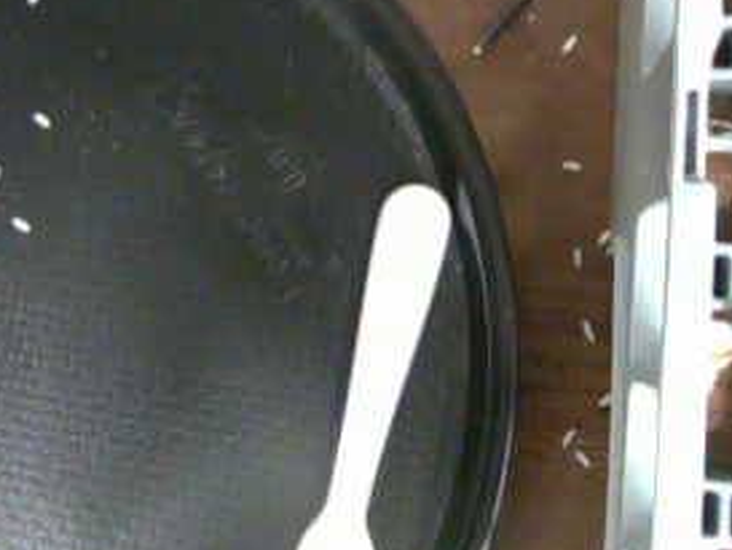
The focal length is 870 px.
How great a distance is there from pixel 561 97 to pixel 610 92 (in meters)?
0.01

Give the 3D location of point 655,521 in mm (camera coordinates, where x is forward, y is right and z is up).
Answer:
(169, 57, -48)

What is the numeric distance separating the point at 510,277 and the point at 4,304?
0.18 m

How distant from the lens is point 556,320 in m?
0.27

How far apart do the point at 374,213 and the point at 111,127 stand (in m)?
0.10

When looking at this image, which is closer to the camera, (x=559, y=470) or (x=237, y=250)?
(x=559, y=470)

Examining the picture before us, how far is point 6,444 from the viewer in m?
0.31

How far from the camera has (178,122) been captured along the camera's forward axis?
11.80 inches

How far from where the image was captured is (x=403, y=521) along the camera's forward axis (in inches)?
10.63

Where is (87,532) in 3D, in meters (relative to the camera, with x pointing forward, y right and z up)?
(0.297, -0.093, -0.086)

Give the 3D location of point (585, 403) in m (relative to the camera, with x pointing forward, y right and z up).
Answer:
(0.268, 0.068, -0.040)

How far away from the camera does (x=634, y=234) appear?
0.690 feet

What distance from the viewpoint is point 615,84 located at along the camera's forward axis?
0.27 meters

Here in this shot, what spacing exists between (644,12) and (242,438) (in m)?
0.18

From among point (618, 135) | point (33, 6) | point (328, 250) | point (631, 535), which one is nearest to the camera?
point (631, 535)

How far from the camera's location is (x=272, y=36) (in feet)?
0.96

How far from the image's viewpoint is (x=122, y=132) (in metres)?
0.30

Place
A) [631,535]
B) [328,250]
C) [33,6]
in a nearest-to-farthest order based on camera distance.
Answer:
[631,535], [328,250], [33,6]

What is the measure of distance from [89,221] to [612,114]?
179 mm

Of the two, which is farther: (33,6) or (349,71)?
(33,6)

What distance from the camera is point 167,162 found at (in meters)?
0.30

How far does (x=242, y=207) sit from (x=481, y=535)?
129 millimetres
